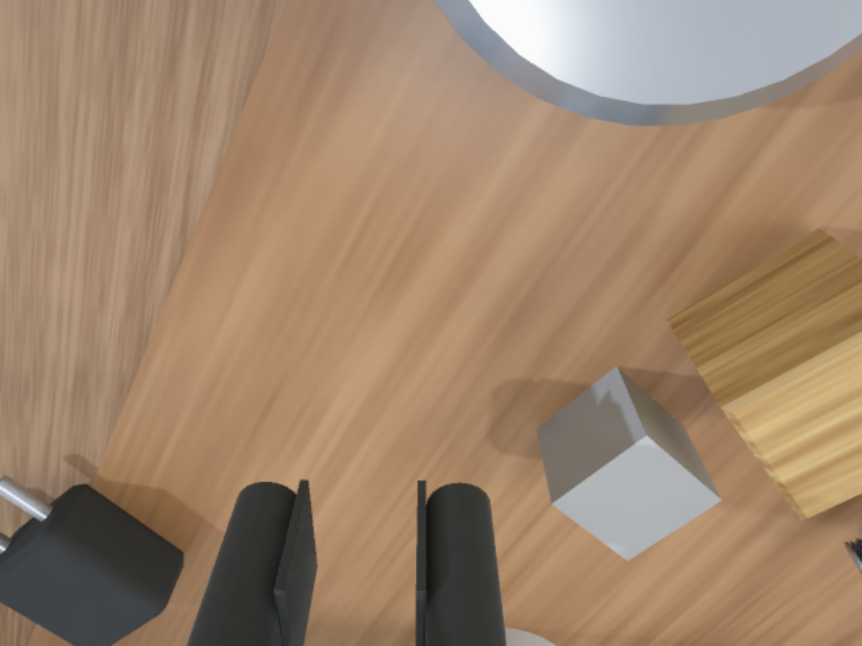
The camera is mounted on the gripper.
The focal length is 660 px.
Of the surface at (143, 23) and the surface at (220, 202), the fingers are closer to the surface at (220, 202).
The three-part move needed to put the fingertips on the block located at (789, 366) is 7.8 centimetres to the right, 3.0 centimetres up and 0.9 centimetres forward.
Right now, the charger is 8.8 centimetres from the gripper tips.
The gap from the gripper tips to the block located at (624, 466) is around 5.7 centimetres.
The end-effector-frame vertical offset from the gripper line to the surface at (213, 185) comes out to 5.3 centimetres up.
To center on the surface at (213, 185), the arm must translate left.
